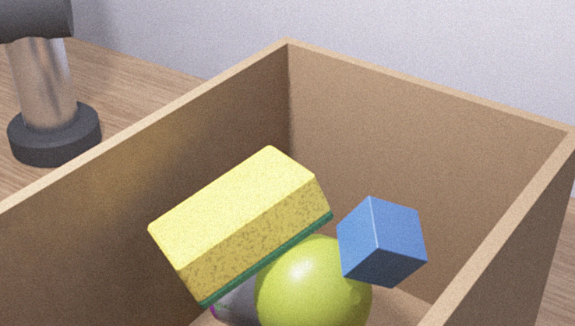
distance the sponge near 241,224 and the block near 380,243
3.4 in
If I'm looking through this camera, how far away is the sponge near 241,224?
17.5 in
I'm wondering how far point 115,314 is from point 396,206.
9.3 in
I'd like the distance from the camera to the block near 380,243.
17.0 in
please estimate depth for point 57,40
31.0 in
